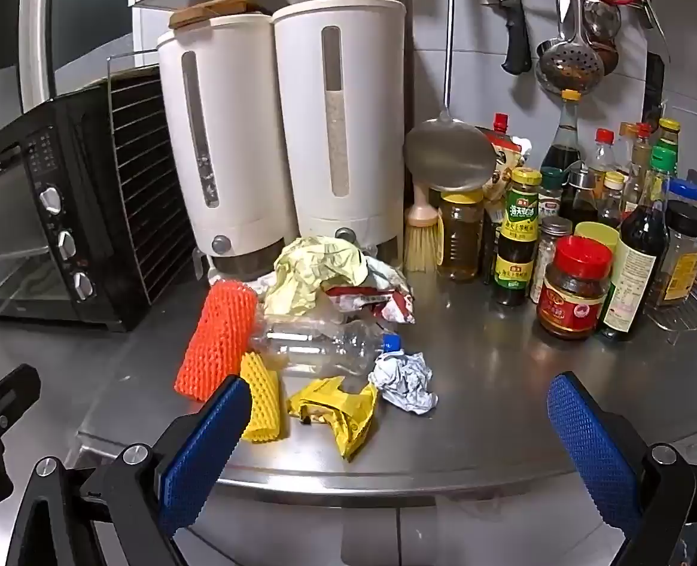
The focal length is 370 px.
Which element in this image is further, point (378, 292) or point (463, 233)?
point (463, 233)

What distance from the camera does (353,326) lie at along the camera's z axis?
0.394 meters

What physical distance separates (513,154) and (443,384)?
0.987ft

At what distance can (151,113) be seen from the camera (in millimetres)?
481

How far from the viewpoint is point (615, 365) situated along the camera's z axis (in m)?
0.344

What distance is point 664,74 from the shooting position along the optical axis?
0.454 metres

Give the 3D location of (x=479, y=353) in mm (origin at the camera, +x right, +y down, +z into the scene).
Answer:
(150, 82, 402)

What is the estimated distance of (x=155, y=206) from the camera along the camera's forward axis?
1.756 ft

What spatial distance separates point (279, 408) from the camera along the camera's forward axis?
363 millimetres

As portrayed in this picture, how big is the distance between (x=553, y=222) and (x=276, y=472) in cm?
42.9

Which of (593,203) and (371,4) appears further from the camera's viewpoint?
(593,203)

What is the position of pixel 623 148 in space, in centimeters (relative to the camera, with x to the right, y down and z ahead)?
(42.9, -21.7, 43.5)

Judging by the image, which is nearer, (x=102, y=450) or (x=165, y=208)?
(x=102, y=450)

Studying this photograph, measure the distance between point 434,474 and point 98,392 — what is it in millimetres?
416

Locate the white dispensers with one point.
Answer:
[284,134]

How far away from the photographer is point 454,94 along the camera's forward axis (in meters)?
0.517

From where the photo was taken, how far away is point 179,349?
17.77 inches

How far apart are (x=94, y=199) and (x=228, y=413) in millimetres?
459
